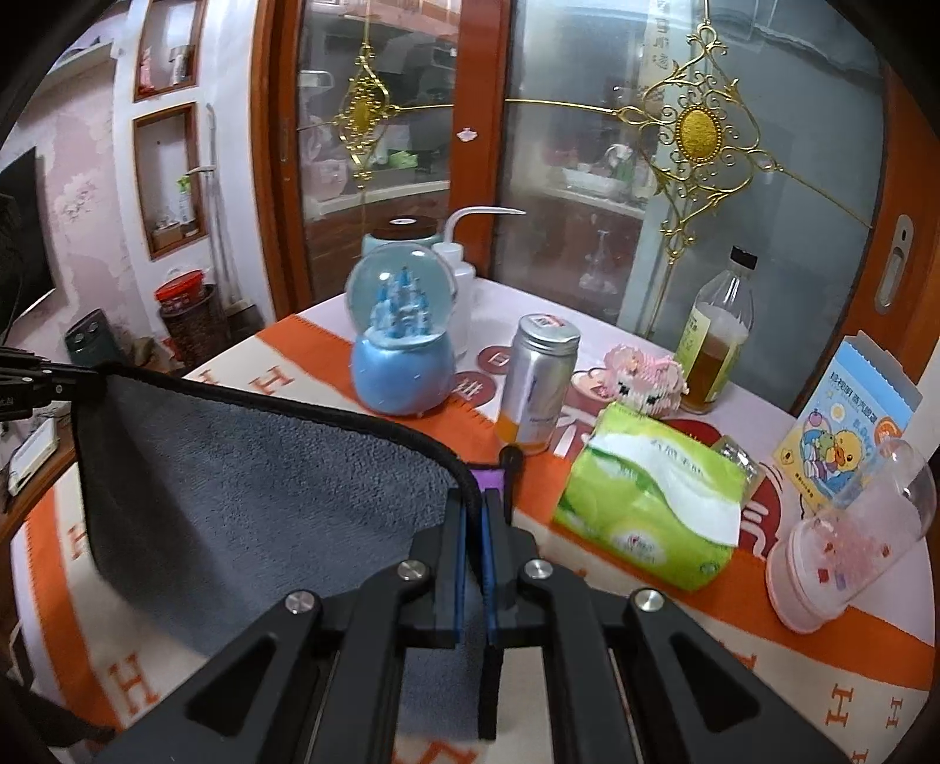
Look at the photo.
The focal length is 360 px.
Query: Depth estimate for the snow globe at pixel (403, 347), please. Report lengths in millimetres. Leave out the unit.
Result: 299
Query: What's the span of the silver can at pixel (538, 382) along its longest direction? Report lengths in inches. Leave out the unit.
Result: 5
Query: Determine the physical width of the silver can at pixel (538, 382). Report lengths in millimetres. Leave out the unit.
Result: 50
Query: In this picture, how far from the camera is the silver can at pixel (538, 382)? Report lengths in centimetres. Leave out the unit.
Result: 27
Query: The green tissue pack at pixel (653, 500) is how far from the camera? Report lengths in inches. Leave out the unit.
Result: 8
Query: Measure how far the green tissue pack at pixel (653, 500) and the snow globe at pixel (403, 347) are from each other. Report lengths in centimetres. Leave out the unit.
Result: 23
